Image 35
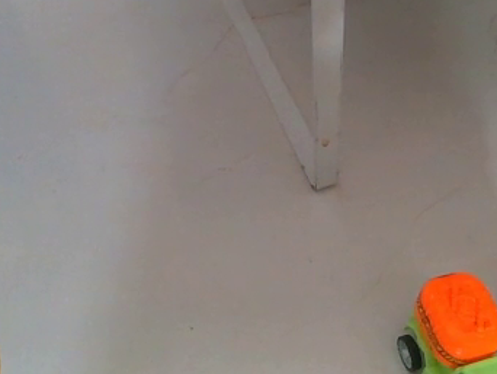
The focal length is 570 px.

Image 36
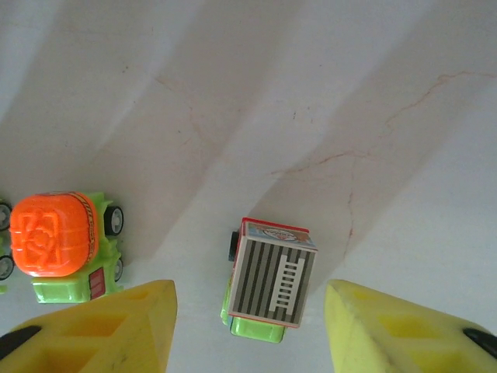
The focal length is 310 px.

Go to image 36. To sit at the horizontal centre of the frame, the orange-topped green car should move right.
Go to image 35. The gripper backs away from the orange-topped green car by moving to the left.
